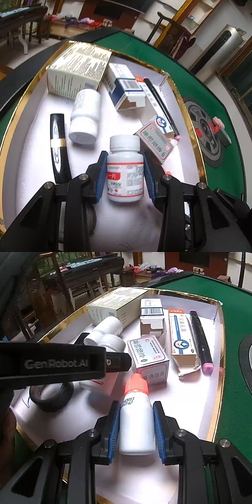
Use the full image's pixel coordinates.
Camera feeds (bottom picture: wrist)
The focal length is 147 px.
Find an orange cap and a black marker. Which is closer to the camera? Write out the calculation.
Orange cap: at (137, 385), depth ≈ 12.2 cm
Black marker: at (201, 341), depth ≈ 18.3 cm
Depths: 12.2 < 18.3
Closer to the camera: orange cap
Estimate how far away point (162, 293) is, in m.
0.25
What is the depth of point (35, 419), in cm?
13.8
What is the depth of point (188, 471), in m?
0.05
